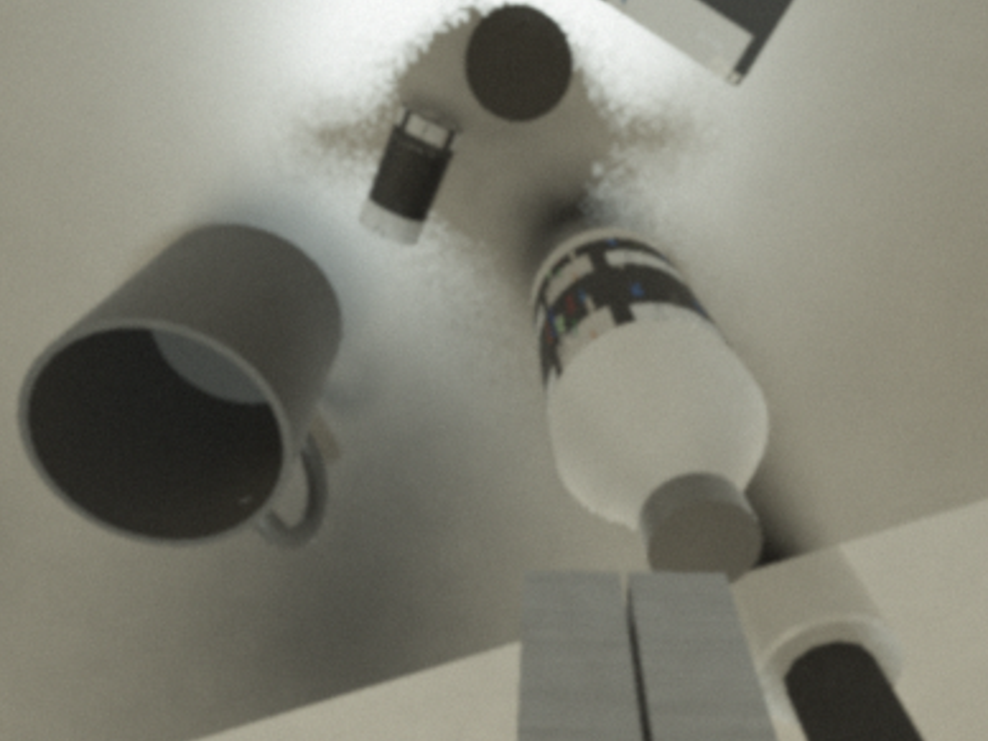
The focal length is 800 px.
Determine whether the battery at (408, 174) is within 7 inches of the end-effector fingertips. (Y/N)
N
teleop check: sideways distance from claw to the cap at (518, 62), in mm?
20 millimeters to the left or so.
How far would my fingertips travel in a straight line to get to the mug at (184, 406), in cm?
31 centimeters, roughly.
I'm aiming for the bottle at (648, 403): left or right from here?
Right, judging by the image.
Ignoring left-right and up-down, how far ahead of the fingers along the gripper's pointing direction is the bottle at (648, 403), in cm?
13 centimeters or so.
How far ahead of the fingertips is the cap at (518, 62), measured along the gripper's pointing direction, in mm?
Looks like 252 millimeters.
